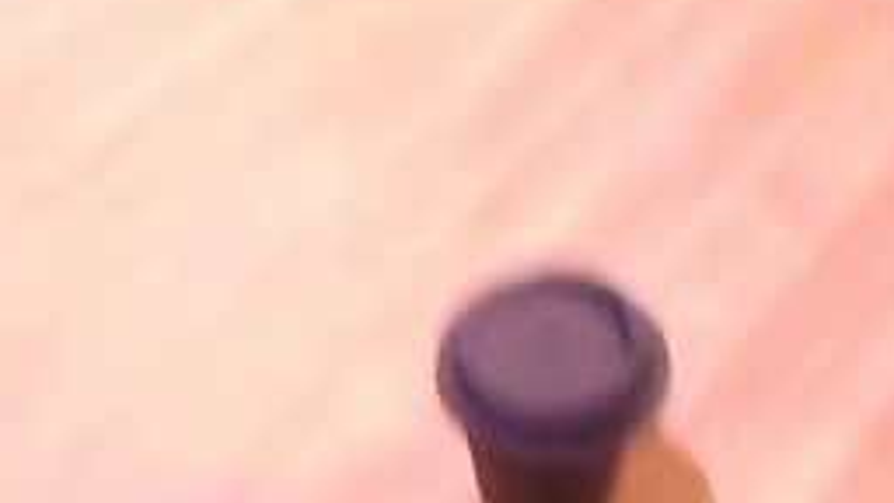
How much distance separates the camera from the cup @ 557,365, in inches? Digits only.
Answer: 9.3
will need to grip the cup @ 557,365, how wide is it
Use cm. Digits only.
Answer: 3.2
